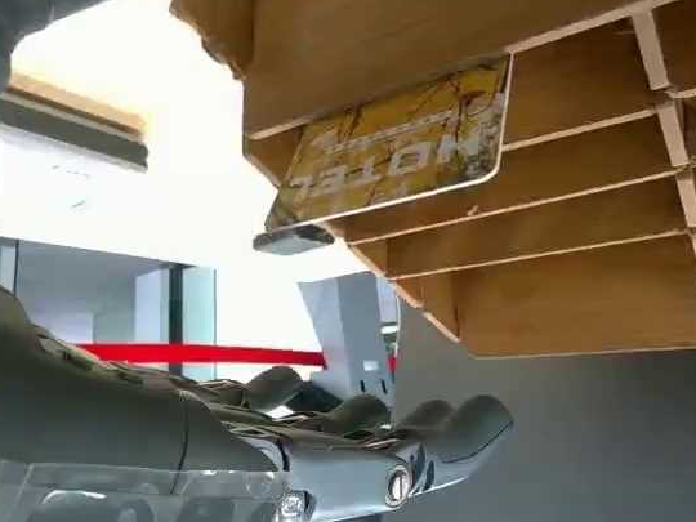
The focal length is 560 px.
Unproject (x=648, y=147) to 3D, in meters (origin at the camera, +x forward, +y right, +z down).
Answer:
(0.140, 0.078, -0.029)

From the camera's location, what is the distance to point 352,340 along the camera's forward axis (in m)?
1.657

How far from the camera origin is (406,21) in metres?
0.129

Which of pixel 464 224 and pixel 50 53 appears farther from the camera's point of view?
pixel 50 53

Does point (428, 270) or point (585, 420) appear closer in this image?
point (428, 270)

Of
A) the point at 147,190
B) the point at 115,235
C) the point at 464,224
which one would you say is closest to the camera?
the point at 464,224

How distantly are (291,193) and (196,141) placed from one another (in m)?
0.241

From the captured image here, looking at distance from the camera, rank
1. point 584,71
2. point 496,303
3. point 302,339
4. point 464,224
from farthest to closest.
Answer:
point 302,339 → point 496,303 → point 464,224 → point 584,71

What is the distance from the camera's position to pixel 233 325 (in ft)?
12.274

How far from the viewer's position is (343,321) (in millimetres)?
1648

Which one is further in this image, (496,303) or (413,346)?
(413,346)

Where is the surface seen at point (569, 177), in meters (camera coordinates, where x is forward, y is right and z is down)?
(0.151, 0.061, -0.023)

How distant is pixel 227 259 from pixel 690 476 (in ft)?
1.726

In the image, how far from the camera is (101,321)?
4470 mm

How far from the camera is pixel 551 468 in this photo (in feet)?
0.878

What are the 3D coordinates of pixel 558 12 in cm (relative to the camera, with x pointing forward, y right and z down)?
(10.7, 4.1, -4.9)

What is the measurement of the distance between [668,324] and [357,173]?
0.465 feet

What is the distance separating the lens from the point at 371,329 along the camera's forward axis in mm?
1726

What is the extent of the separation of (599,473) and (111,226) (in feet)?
1.436

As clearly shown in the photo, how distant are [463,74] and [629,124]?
0.056m

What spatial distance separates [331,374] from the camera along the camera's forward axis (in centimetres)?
165.0

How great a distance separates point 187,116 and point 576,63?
9.15 inches

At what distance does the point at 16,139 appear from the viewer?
27.7 cm
